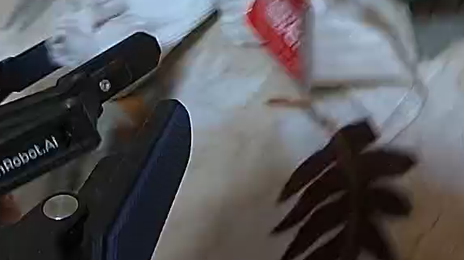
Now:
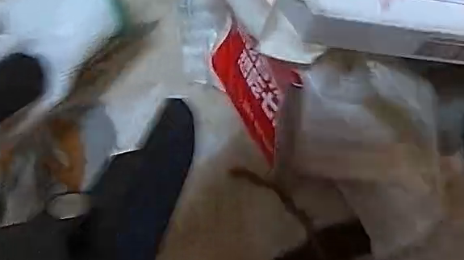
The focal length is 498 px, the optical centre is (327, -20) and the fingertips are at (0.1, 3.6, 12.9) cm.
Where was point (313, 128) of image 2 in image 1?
[322, 41]
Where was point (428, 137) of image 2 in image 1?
[405, 40]
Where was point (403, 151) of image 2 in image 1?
[389, 50]
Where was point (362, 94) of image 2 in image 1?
[355, 12]
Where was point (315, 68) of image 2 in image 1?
out of view
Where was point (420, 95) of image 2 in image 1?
[397, 10]
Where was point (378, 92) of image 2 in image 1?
[365, 9]
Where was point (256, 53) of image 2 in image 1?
out of view
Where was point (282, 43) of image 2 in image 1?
out of view
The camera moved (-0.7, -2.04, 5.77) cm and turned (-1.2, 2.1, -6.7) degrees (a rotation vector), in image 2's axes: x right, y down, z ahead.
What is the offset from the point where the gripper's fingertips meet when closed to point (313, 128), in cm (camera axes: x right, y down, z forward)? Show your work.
Same point in image 1: (322, 41)
Lens distortion: small
With the camera's turn undone = (322, 41) rotated by (1.2, -2.1, 6.7) degrees = (297, 28)
Disparity in y = 28 - 128 = -100 px
Pixels from centre = 28 - (-20) = 48 px
Depth = (focal length * move down - pixels from centre * move ahead) / disparity = (498 * (-2.04) - 48 * 5.77) / (-100) = (-1015.92 - 276.96) / (-100) = -1292.88 / (-100) = 12.9 cm
Right of the camera = (x - centre x) * depth / focal length = (313 - 327) * 12.9 / 498 = -0.4 cm
Down from the camera = (y - centre y) * depth / focal length = (128 - (-20)) * 12.9 / 498 = 3.8 cm
From the fingertips = (right, down, depth) - fingertips = (-0.4, 3.8, 12.9) - (0.1, 3.6, 12.9) = (-0.5, 0.2, 0.0) cm
Would the fingertips close on that exact spot? yes
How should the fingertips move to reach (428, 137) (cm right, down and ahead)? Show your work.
Same point in image 1: (405, 40)
Lens distortion: small
With the camera's turn undone = (405, 40) rotated by (1.2, -2.1, 6.7) degrees = (379, 37)
Disparity in y = 37 - 137 = -100 px
Pixels from centre = 37 - (-20) = 57 px
Depth = (focal length * move down - pixels from centre * move ahead) / disparity = (498 * (-2.04) - 57 * 5.77) / (-100) = (-1015.92 - 328.89) / (-100) = -1344.81 / (-100) = 13.4 cm
Right of the camera ~ 2.9 cm
Down from the camera ~ 4.5 cm
From the fingertips = (right, down, depth) - fingertips = (2.9, 4.5, 13.4) - (0.1, 3.6, 12.9) = (2.8, 0.9, 0.5) cm
Would the fingertips close on that exact spot? maybe
